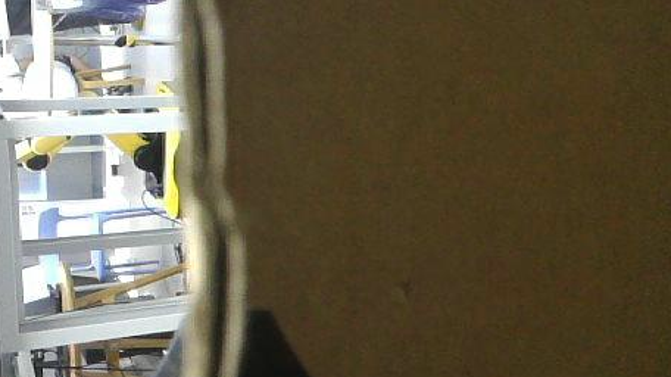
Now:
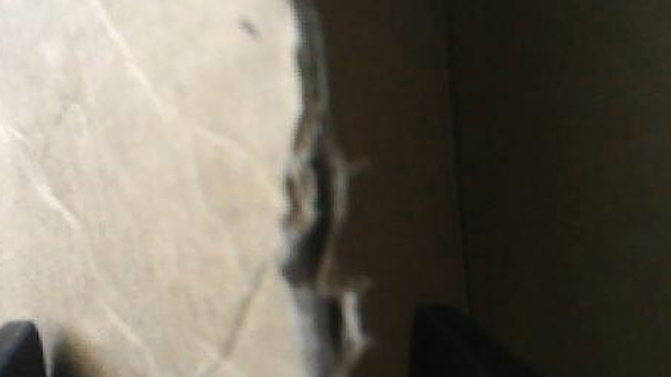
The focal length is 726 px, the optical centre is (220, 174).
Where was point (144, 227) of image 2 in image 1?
moved
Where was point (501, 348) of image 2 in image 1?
on the gripper
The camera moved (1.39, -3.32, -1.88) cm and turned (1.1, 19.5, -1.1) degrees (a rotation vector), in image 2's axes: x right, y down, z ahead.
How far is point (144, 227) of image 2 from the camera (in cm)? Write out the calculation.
Match in image 1: it moved, so can't triangulate
Depth by eye ~ 10.3 cm
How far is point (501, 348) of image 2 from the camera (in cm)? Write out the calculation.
Match in image 1: it moves with the camera, so can't triangulate
Depth by eye ~ 9.9 cm
